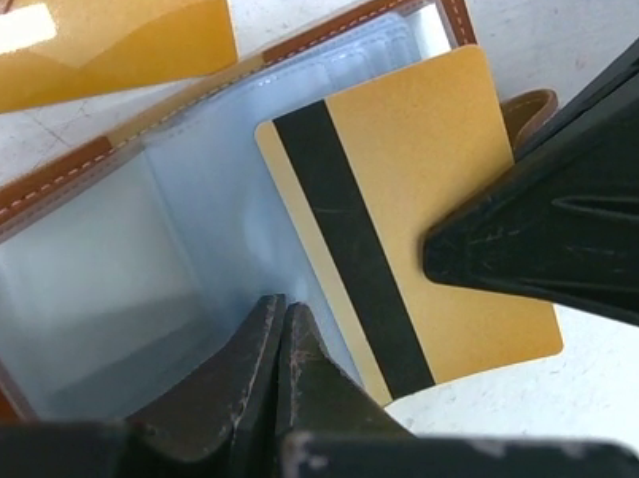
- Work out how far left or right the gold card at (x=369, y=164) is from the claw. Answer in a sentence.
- I'd say 0.019m to the right.
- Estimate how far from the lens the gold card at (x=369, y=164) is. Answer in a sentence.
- The camera is 0.145m from the gold card at (x=369, y=164).
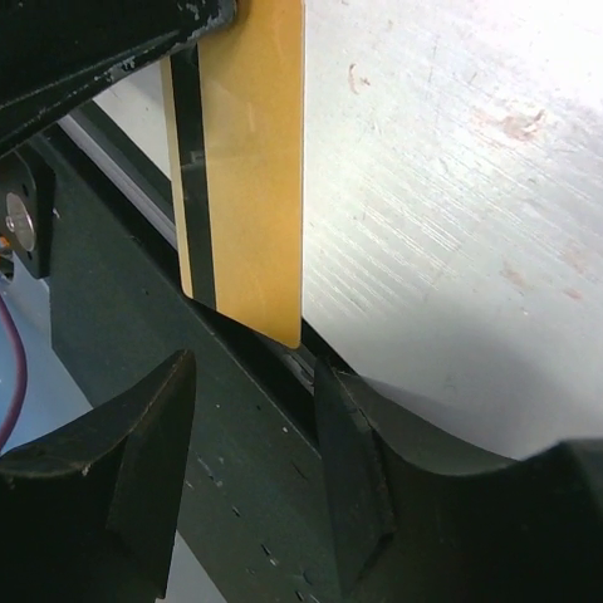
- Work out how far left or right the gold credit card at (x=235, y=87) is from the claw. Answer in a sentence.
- I'd say 0.004m to the left.
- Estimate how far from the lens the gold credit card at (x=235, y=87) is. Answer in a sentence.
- The camera is 0.122m from the gold credit card at (x=235, y=87).
